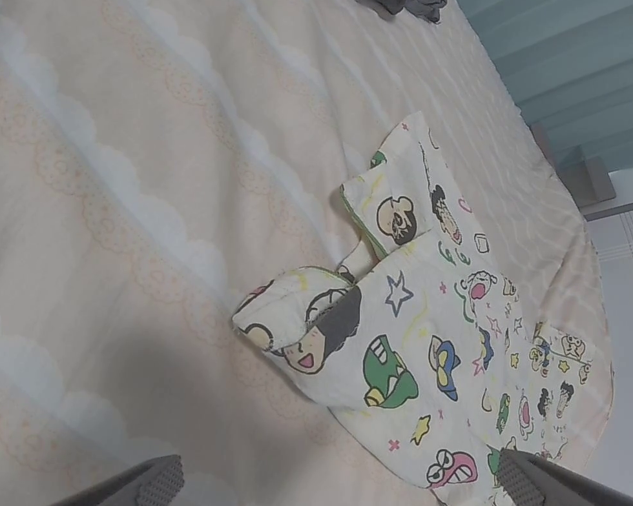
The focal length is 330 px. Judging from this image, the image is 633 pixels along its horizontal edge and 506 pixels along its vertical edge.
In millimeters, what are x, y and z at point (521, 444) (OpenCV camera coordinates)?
(266, 243, 343)

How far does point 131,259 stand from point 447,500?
0.271 metres

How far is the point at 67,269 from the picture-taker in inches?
4.24

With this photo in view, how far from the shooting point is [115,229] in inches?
4.91

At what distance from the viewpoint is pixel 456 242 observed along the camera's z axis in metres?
0.320

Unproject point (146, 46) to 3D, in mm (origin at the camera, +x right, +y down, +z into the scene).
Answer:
(-89, -109, 153)

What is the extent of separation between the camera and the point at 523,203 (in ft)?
2.033

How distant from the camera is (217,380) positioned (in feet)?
0.443

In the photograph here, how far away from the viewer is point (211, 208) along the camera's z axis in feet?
0.515

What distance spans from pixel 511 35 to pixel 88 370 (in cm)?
158.4

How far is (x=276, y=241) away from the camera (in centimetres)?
17.9

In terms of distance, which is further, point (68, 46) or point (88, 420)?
point (68, 46)

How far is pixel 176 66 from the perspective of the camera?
0.162 m

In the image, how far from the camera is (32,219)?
0.336 ft

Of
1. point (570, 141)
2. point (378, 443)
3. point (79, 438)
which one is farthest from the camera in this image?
point (570, 141)

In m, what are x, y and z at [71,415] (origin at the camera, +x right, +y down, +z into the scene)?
(-0.087, 0.054, 0.093)

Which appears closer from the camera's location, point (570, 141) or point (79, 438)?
point (79, 438)

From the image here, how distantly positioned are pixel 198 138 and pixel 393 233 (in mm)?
145

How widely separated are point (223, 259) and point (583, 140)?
1813 millimetres

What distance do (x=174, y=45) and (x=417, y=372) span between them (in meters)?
0.240

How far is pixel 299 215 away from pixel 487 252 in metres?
0.273

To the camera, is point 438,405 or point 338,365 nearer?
point 338,365

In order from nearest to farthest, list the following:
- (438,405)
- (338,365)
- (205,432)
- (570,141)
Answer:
(205,432), (338,365), (438,405), (570,141)
